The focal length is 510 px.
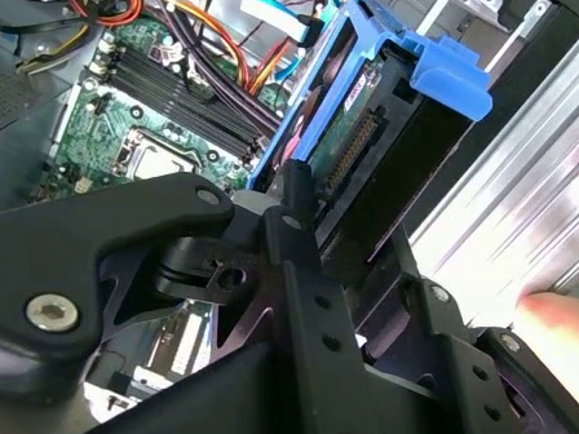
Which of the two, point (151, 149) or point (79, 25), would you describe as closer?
point (79, 25)

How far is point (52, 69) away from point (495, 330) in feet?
1.441

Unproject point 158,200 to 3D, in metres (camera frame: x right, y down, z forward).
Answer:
(-0.026, -0.003, 0.102)

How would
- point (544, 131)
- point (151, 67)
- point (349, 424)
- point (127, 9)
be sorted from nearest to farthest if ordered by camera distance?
point (349, 424)
point (127, 9)
point (151, 67)
point (544, 131)

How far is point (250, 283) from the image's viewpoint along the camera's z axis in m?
0.115

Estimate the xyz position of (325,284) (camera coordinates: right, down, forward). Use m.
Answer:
(0.007, 0.013, 0.096)

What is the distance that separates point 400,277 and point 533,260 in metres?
0.445

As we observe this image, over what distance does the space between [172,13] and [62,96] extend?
152 mm

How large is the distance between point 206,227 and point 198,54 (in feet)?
0.931

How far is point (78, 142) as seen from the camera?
1.528ft

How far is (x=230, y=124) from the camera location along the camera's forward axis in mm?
445

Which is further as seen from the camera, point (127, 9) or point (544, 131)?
point (544, 131)

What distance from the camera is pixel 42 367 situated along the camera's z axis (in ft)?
0.208

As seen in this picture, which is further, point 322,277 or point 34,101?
point 34,101

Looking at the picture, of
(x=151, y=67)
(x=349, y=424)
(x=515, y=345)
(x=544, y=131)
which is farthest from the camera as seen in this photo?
(x=544, y=131)

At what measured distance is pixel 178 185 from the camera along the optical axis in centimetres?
11.0

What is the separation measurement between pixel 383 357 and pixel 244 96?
10.92 inches

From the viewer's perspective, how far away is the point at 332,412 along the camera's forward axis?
68mm

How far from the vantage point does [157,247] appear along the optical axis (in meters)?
0.101

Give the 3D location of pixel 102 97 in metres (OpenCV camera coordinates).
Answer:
(-0.158, -0.101, 0.439)

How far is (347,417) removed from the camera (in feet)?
0.227

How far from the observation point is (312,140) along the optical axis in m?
0.158

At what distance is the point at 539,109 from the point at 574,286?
0.202 m
